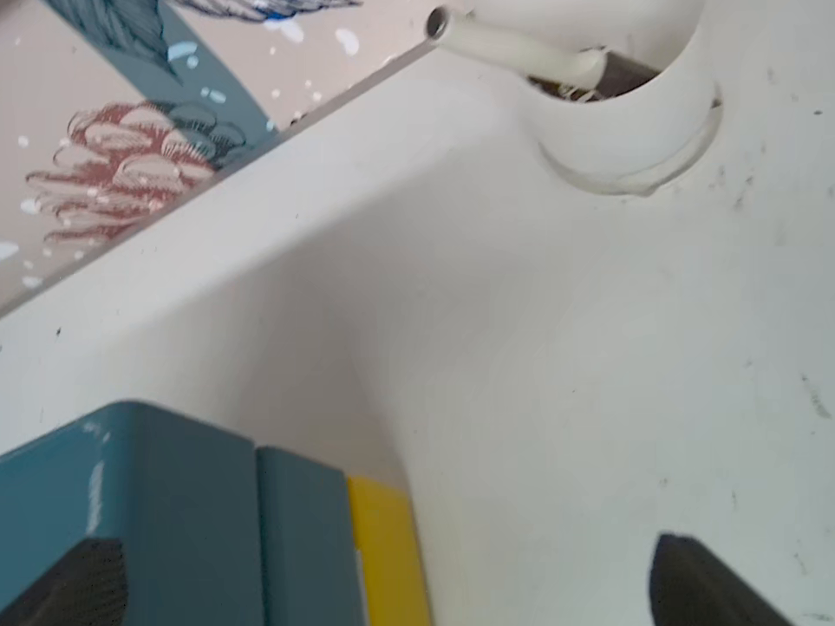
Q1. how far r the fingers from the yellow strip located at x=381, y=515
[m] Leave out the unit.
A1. 0.247

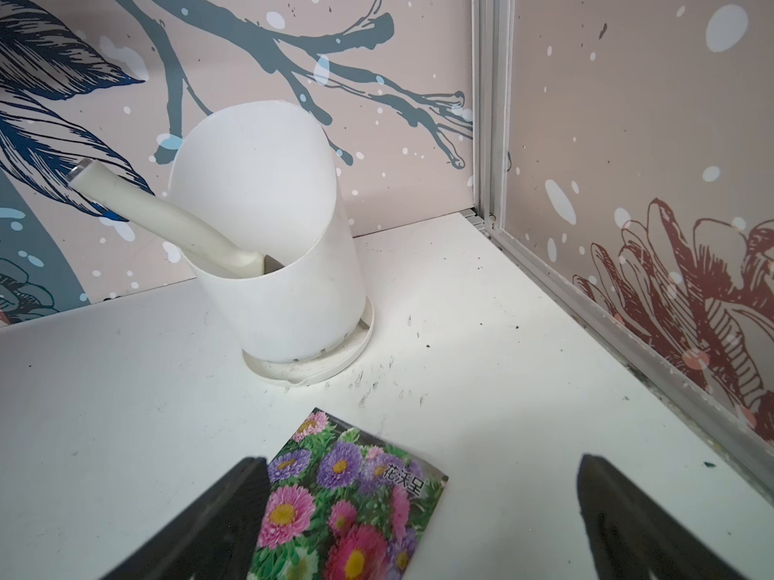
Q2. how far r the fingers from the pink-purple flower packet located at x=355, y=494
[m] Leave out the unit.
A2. 0.128

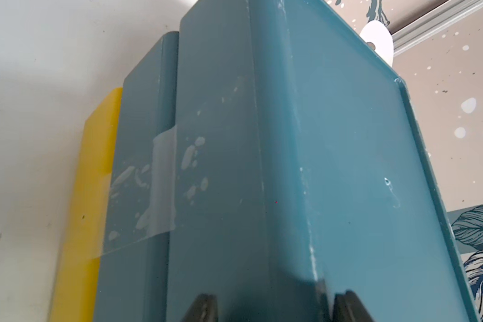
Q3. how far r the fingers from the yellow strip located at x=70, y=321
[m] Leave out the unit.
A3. 0.151

